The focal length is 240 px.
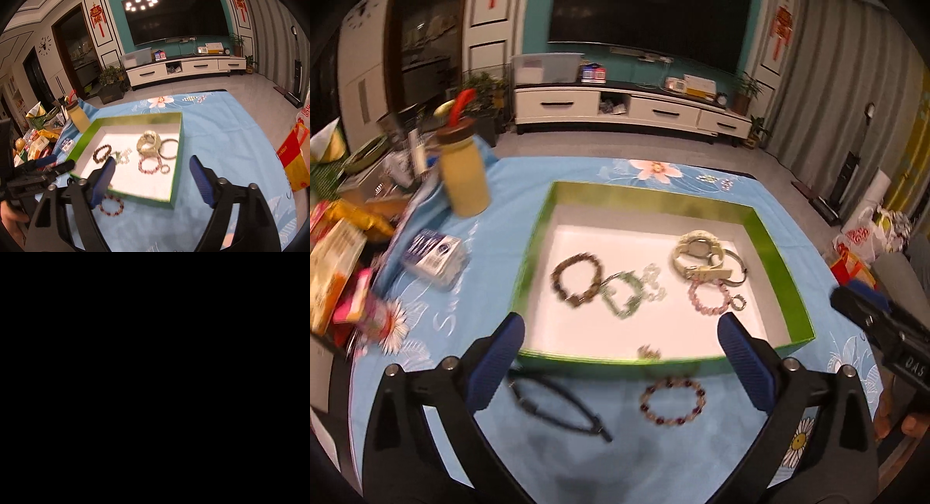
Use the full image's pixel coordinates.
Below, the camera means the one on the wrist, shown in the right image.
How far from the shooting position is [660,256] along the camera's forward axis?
12.11 inches

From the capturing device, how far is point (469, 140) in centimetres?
24.8

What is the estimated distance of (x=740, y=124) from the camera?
1.811m

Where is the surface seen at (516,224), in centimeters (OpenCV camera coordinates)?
(-14.6, -3.0, 31.5)

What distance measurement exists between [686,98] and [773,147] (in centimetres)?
136.3

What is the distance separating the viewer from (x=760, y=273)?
27.3cm

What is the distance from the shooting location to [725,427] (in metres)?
0.166

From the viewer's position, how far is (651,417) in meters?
0.172

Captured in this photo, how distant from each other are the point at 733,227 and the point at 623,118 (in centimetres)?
162.4

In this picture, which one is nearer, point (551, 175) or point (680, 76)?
point (551, 175)

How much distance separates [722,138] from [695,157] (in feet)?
2.385

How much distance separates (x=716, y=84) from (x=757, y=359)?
8.048ft

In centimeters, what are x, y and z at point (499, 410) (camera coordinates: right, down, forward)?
(-10.7, 14.8, 15.5)

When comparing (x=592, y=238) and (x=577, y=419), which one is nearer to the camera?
(x=577, y=419)

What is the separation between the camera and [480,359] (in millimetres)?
68

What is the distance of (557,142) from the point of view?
1.511 meters

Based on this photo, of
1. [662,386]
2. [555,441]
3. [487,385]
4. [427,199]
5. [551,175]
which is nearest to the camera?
[487,385]
